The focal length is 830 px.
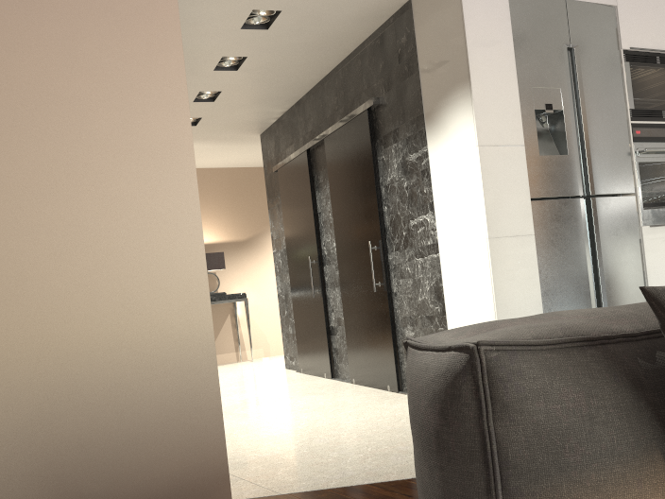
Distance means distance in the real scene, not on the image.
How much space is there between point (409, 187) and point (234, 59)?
172 cm

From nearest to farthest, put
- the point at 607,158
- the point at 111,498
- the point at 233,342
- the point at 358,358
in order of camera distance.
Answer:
the point at 111,498 → the point at 607,158 → the point at 358,358 → the point at 233,342

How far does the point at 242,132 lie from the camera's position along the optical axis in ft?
28.9

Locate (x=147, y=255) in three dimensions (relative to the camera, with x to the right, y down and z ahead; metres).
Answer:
(-0.69, 0.02, 3.23)

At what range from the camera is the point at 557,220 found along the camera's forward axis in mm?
4711

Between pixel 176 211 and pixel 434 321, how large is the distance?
7.79 ft

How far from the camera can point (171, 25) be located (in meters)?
3.33

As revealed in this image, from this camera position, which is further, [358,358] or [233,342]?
[233,342]

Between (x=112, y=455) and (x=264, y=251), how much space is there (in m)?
8.00

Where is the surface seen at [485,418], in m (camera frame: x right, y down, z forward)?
(0.20, 0.22, 1.06)

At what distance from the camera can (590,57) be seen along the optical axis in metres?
4.94

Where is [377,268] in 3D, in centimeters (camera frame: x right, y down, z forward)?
(32, 14, 597)

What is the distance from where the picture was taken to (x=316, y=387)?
6.80 meters

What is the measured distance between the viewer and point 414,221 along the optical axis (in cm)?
537

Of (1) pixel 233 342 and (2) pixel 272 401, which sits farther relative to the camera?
(1) pixel 233 342

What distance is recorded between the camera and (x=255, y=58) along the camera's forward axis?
6.15 meters

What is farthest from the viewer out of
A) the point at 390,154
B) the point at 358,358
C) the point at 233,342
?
the point at 233,342

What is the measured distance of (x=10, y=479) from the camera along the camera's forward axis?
3.03 m

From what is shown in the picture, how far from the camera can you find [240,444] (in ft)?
14.7

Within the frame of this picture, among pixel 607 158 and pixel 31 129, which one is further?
pixel 607 158

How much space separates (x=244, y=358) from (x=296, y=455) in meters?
6.91

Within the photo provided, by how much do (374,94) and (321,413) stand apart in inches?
87.6

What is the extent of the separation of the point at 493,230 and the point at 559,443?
3522 mm
